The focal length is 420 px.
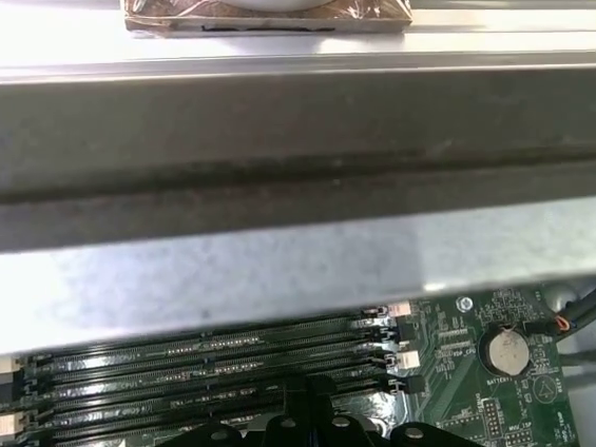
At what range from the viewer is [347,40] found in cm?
24.0

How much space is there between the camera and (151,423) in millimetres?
157

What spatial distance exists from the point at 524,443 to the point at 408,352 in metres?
0.077

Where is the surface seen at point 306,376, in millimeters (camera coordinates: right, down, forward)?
(3, 63, 171)

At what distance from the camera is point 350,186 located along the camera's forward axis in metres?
0.033

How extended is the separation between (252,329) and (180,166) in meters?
0.152

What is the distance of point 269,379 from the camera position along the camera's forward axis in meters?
0.169

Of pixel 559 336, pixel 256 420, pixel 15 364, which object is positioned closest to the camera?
pixel 15 364

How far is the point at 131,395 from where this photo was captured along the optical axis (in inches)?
6.20

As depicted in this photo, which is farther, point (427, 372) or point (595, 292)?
point (595, 292)

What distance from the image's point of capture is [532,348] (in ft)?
0.651

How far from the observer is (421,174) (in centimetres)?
3.5

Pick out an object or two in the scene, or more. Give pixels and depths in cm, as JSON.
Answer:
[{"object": "case wall", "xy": [283, 134], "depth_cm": 3.0}]

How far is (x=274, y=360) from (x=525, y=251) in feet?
0.489

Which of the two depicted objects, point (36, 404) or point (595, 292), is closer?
point (36, 404)

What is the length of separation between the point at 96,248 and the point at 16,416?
0.148 m

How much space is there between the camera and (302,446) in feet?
0.303

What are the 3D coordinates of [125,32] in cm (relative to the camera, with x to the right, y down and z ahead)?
(-8.9, -9.9, 21.3)
